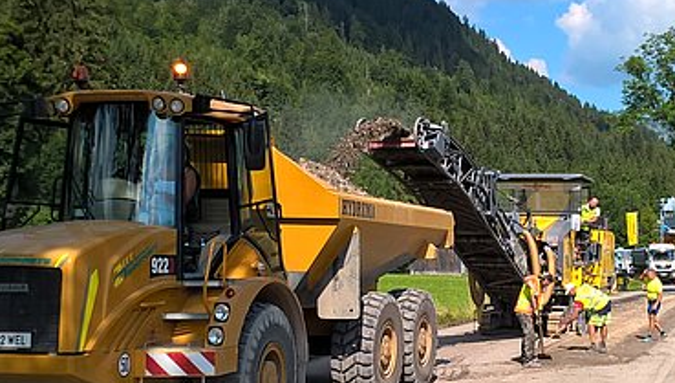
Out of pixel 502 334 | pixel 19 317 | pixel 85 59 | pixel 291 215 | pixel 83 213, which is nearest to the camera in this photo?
pixel 19 317

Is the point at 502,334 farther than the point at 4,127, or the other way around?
the point at 502,334

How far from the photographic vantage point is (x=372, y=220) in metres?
10.7

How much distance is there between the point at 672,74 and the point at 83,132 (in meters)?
48.1

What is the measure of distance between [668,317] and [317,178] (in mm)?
18266

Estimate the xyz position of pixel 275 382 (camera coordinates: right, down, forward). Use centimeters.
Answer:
(-56, 171, 840)

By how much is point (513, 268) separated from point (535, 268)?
36.4 inches

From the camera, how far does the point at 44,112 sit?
8.43 m

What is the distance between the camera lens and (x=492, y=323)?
64.5ft

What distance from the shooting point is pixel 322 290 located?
1026cm

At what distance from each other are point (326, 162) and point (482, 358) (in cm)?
434

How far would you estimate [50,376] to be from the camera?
678 centimetres

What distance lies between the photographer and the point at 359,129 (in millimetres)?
14629

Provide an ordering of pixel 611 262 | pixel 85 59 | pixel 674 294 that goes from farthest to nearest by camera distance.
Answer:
pixel 85 59
pixel 674 294
pixel 611 262

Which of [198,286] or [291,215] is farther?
[291,215]

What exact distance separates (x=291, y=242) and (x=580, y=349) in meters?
8.69

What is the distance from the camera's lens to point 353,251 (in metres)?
10.4

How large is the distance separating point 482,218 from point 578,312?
3633mm

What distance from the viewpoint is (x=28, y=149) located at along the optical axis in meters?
8.57

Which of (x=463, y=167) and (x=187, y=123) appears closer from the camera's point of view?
(x=187, y=123)

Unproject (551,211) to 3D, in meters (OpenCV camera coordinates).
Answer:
(4.90, 0.45, 21.08)

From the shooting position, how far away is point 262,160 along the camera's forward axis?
8005 mm

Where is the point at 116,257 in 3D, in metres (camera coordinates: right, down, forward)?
(-1.63, 0.50, 7.13)
